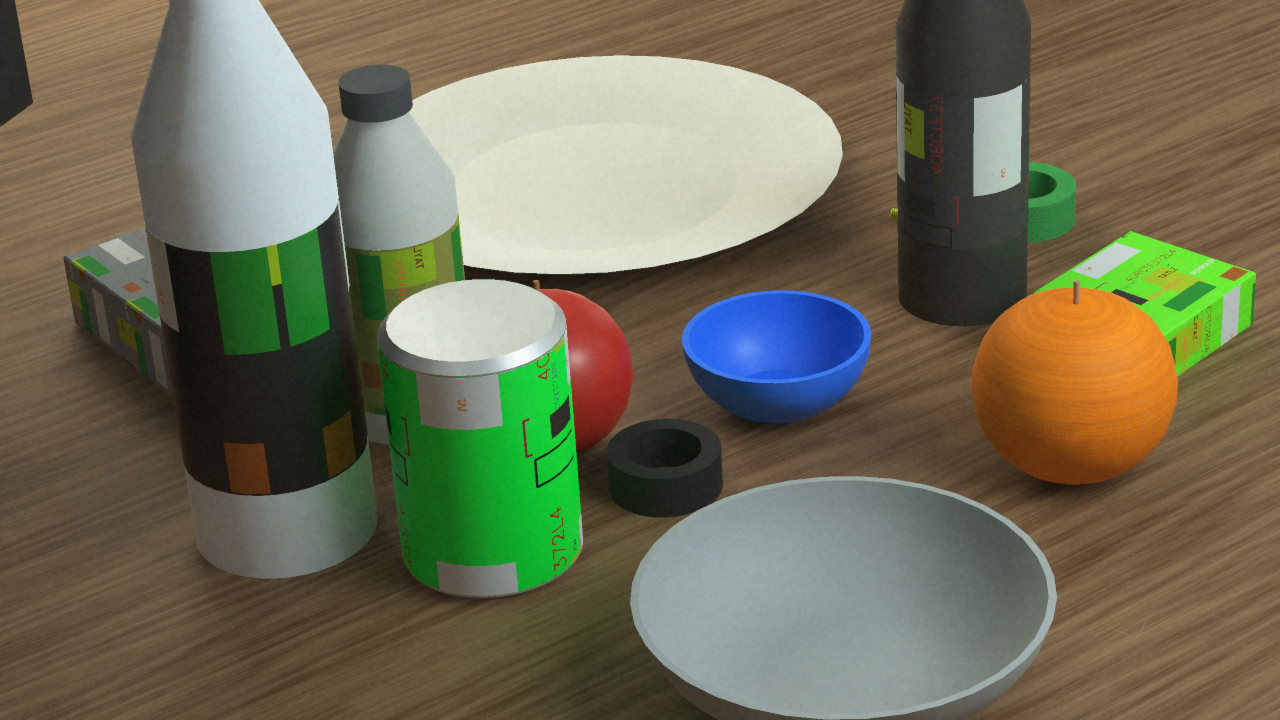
1. Tell me the distance between the plate at x=624, y=160 and the bowl at x=777, y=353. Answer in a sentence.
Between the plate at x=624, y=160 and the bowl at x=777, y=353, the distance is 0.23 metres.
2. Report the depth value at the bowl at x=777, y=353. Answer in a sentence.
Seen from the camera, the bowl at x=777, y=353 lies at a depth of 1.24 metres.
3. camera distance: the surface at x=1135, y=303 less than the plate at x=624, y=160? Answer yes or no.
yes
4. How far from the camera would you say the surface at x=1048, y=338 is? Answer in a sentence.
From where the picture was taken, the surface at x=1048, y=338 is about 1.11 metres away.
5. is the surface at x=692, y=111 behind the surface at x=549, y=646 depth-wise
Answer yes or no.
yes
6. Along the viewing direction, how far away is the surface at x=791, y=541? Answer in a sentence.
Along the camera's viewing axis, the surface at x=791, y=541 is 1.08 metres out.
7. Find the depth of the surface at x=1167, y=640. Answer in a sentence.
Along the camera's viewing axis, the surface at x=1167, y=640 is 1.05 metres out.
8. is the surface at x=433, y=132 further away than 1 metre from cam
Answer yes or no.
yes
